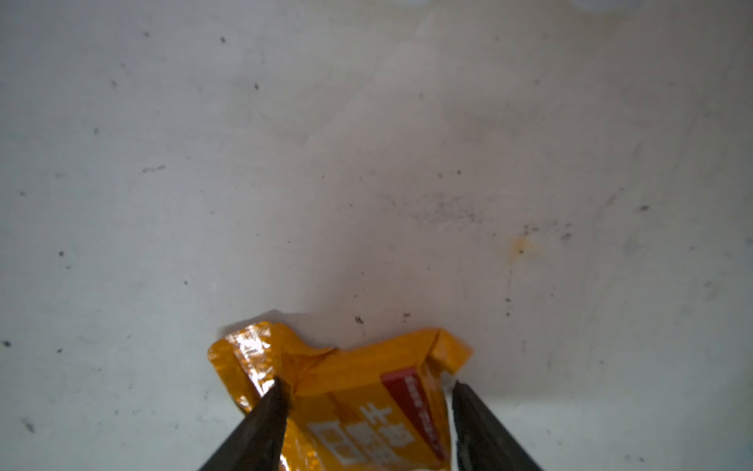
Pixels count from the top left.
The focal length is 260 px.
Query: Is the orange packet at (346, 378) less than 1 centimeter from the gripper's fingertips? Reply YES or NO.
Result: NO.
